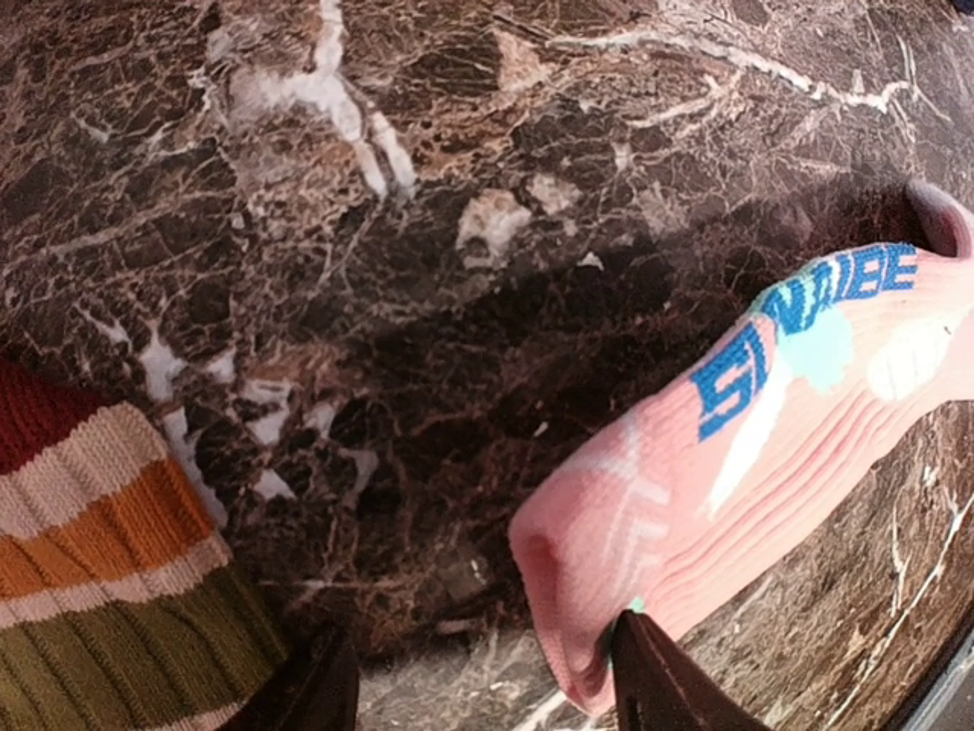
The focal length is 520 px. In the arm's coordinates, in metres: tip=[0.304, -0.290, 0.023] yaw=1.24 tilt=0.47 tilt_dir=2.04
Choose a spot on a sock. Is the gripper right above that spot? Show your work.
Sock: at (789, 430)
Spot straight below the gripper: (469, 617)
Gap right in the image: about 0.083 m
Gap up in the image: about 0.034 m
Image right, in the arm's axes = (cos(yaw), sin(yaw)) = (cos(1.24), sin(1.24)) = (0.325, 0.946)
Image up, in the arm's axes = (-sin(yaw), cos(yaw)) = (-0.946, 0.325)
Move = gap right * image right + gap up * image up = 0.083 * (0.325, 0.946) + 0.034 * (-0.946, 0.325) = (-0.005, 0.090) m
Target = tip + move = (0.304, -0.290) + (-0.005, 0.090) = (0.299, -0.200) m
Distance to move = sqrt((-0.005)^2 + 0.090^2) = 0.090 m
Lined up (within 0.02 m)? 0.090 >= 0.02, so no
